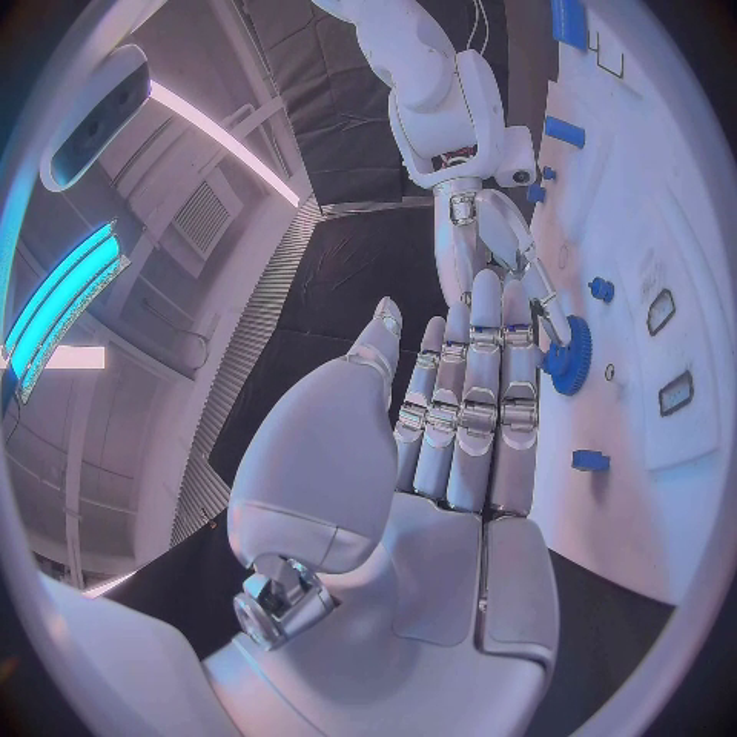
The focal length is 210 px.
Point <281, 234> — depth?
Point <281, 234> appears at a camera distance of 148.5 cm.

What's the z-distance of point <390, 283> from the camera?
The depth of point <390, 283> is 93.3 cm.

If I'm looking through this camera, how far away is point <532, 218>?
The range from the camera to point <532, 218> is 26.5 cm.

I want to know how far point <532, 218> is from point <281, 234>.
The real-world distance between point <532, 218> and point <281, 234> is approximately 173.7 cm.

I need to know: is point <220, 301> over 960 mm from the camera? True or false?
true

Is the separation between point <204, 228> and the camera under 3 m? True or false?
true

